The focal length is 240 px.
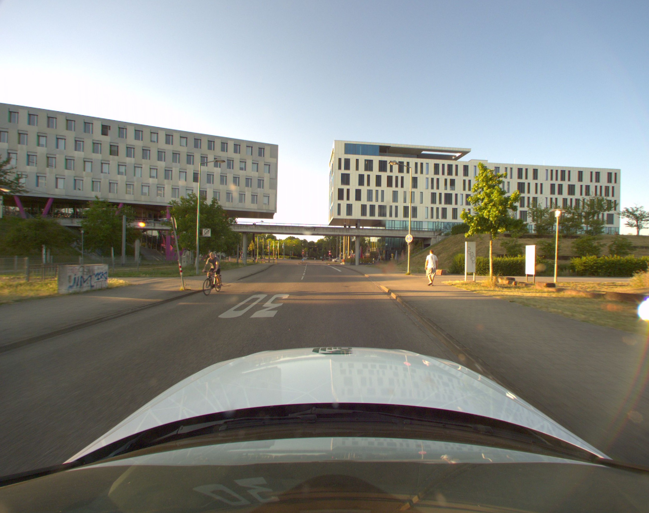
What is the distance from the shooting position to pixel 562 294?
355 inches

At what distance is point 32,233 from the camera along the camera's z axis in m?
22.7

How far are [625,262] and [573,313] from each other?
2297cm

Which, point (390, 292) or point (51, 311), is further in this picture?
point (390, 292)

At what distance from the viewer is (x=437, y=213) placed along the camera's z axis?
5772cm

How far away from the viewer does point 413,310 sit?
647 centimetres

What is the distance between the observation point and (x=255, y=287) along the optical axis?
1254cm

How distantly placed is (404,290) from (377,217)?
48061mm

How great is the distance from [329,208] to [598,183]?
68337 millimetres

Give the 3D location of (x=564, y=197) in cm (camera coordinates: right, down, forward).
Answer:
(5867, -1427, 6049)

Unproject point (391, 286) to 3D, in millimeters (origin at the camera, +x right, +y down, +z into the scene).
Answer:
(2986, 1474, 11613)

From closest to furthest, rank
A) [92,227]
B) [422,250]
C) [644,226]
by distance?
[92,227]
[422,250]
[644,226]

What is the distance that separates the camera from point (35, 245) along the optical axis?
2289 centimetres

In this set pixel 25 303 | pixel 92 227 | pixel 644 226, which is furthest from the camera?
pixel 644 226

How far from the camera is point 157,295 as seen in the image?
936 cm

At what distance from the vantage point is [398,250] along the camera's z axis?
56733 millimetres

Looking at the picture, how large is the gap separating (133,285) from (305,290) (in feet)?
27.2

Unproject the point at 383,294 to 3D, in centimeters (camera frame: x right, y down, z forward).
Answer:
(218, 156, 980)

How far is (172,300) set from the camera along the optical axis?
29.2 ft

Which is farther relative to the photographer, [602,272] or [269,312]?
[602,272]

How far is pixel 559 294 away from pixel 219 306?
1197 centimetres

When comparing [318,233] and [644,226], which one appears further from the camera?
[644,226]

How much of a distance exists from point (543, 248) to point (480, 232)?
76.9 feet
